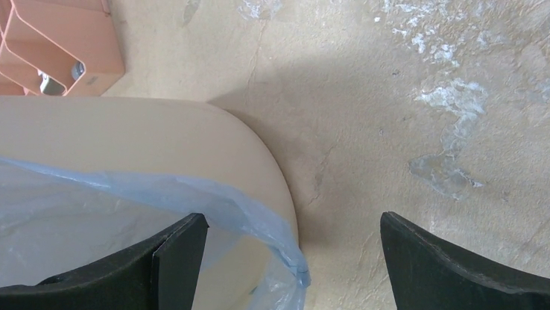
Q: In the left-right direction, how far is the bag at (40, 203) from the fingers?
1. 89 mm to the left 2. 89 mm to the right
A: 1.
